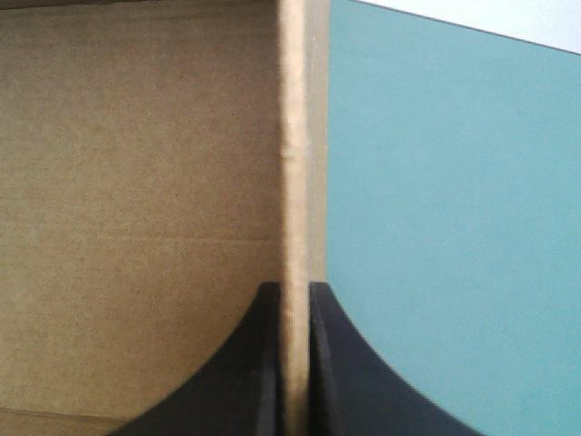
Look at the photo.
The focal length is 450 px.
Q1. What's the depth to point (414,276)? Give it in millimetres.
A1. 364 mm

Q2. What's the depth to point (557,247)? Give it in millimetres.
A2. 373 mm

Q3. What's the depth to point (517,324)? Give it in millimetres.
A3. 357 mm

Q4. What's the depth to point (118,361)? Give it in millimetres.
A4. 180 mm

